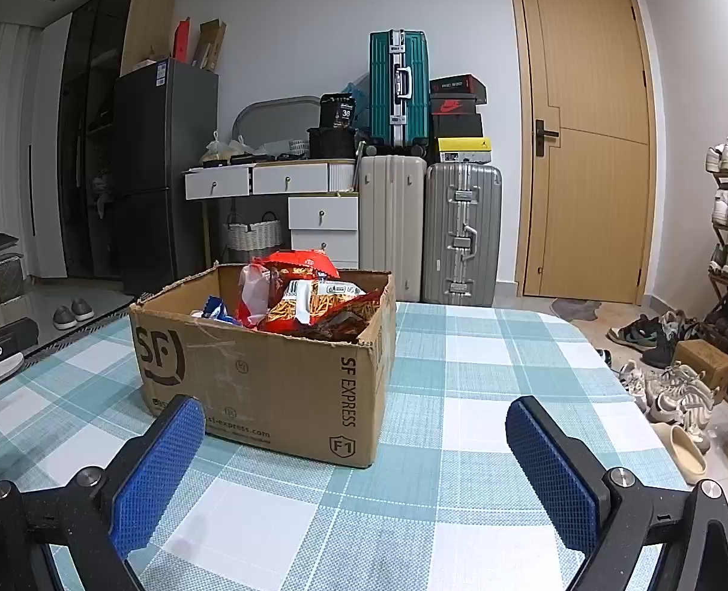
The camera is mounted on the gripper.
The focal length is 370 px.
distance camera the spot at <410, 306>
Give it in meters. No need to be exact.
Close to 0.60 m.

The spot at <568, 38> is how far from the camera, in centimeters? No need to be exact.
167 cm or so.

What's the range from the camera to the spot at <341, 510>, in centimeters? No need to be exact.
It's 22 cm away.

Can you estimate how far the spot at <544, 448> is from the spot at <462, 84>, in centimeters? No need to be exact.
I get 204 cm.

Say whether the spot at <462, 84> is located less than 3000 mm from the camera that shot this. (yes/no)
Yes

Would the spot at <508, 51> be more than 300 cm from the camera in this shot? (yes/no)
No

